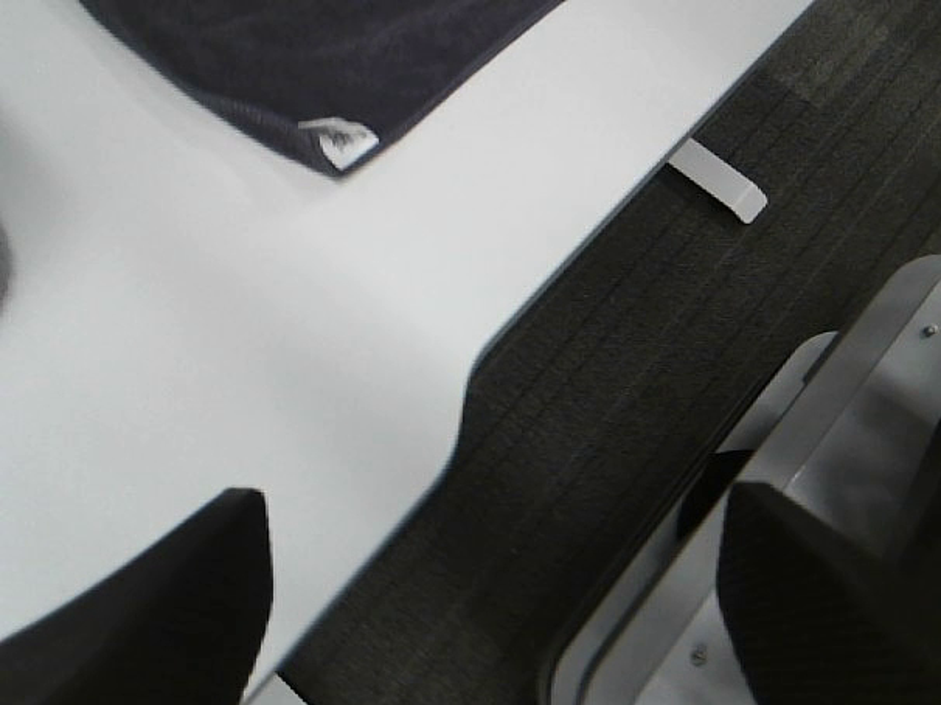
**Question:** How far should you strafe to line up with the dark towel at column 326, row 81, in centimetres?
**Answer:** Close to 8.1 centimetres to the left.

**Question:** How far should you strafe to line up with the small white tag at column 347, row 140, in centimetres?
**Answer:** Close to 6.8 centimetres to the left.

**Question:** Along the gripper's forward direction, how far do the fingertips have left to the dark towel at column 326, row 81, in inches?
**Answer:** Around 12.4 inches forward.

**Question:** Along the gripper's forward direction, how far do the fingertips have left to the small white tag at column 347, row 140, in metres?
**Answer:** Roughly 0.290 metres.

